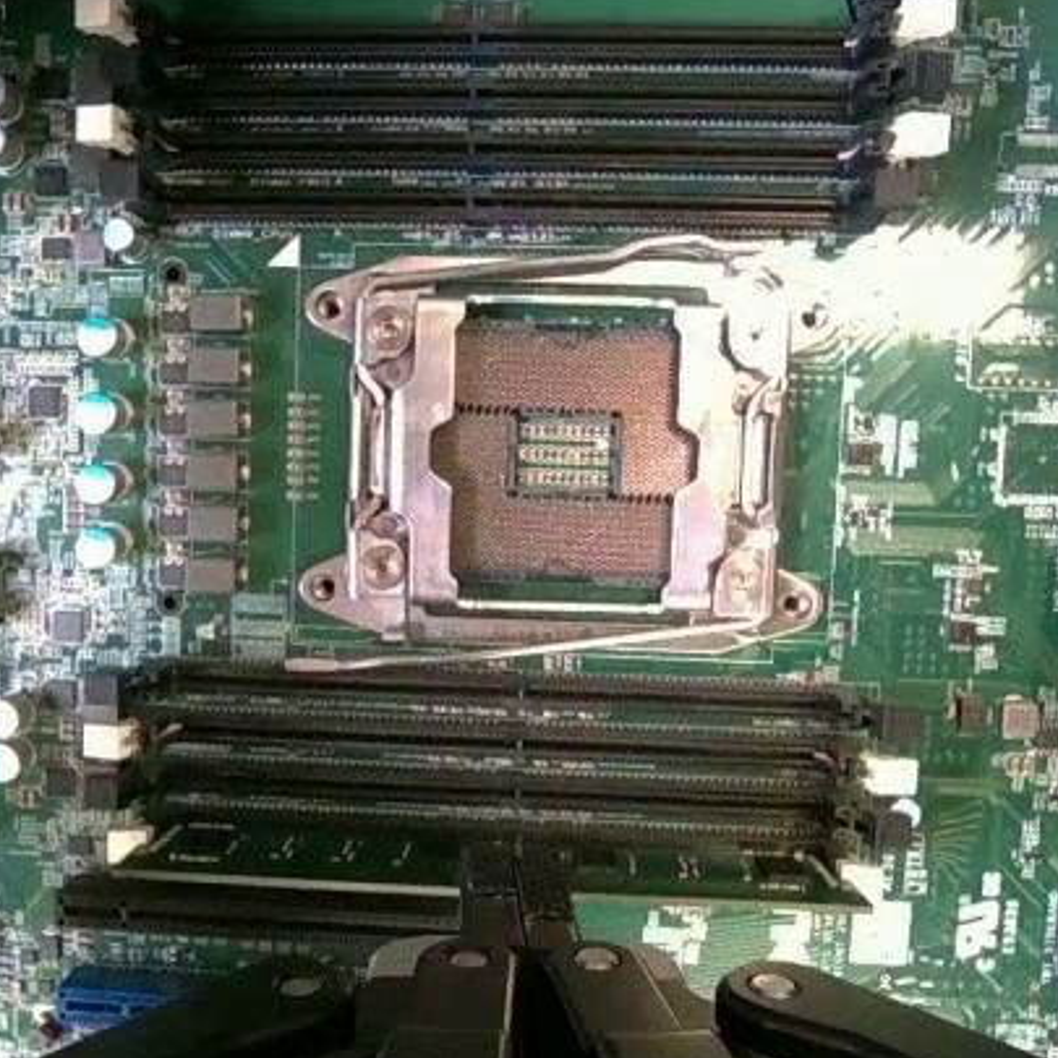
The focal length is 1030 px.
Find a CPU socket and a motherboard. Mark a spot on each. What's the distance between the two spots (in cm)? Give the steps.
CPU socket: at (570, 414), depth ≈ 20.1 cm
Motherboard: at (623, 427), depth ≈ 20.0 cm
Offset in the image plane ≈ 1.0 cm
Depth offset = 20.1 − 20.0 = 0.1 cm
Total distance = √(offset in the image plane² + depth offset²) = √(1.0² + 0.1²) = 1.0 cm
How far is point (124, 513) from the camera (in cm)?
21.1
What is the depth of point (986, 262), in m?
0.19
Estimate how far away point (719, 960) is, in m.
0.21
